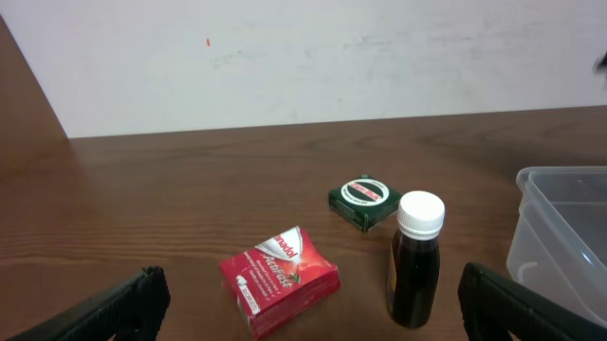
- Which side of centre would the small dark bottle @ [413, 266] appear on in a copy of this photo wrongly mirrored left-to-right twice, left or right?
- right
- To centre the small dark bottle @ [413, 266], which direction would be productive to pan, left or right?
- right
